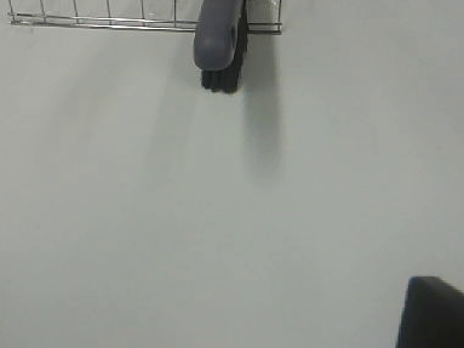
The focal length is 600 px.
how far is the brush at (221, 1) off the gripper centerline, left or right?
Right by 27 mm.
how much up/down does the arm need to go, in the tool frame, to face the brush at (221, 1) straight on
Up by 21 mm.
